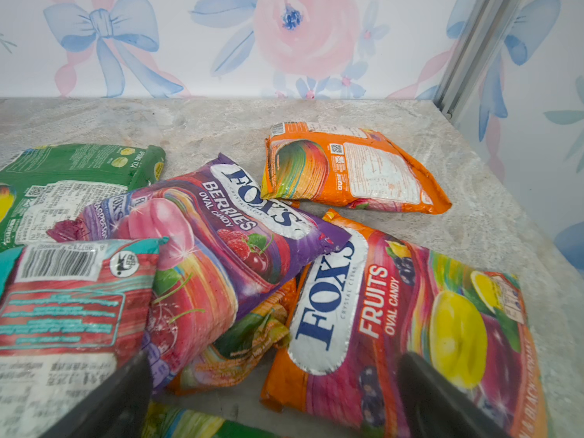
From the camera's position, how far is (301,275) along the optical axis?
17.6cm

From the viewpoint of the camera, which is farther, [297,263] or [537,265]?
[537,265]

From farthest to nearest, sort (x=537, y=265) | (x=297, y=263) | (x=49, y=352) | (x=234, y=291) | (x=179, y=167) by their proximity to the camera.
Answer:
(x=179, y=167), (x=537, y=265), (x=297, y=263), (x=234, y=291), (x=49, y=352)

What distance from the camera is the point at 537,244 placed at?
0.241 meters

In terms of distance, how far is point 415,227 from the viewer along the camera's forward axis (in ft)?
0.804

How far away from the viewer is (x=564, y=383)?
0.171 meters

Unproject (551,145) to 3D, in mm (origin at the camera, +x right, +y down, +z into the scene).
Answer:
(286, -76, 310)

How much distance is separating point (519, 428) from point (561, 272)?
0.153 metres

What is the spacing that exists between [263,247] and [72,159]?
211mm

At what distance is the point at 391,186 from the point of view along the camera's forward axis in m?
0.223

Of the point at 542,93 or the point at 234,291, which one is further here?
the point at 542,93

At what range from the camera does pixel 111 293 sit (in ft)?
0.357

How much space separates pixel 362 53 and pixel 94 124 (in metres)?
0.378

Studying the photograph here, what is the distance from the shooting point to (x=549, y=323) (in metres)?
0.196

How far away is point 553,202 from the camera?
307 mm

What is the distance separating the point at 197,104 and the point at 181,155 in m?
0.109

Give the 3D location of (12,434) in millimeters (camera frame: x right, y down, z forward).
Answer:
(-94, 68, 82)

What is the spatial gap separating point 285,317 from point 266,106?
287mm

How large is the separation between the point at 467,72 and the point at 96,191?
491 millimetres

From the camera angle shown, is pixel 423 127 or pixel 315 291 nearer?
pixel 315 291

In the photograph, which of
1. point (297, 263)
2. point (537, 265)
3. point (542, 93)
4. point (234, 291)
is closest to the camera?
point (234, 291)

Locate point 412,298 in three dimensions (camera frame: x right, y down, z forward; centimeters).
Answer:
(7.1, 4.5, 16.2)

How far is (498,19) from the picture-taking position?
0.353 meters
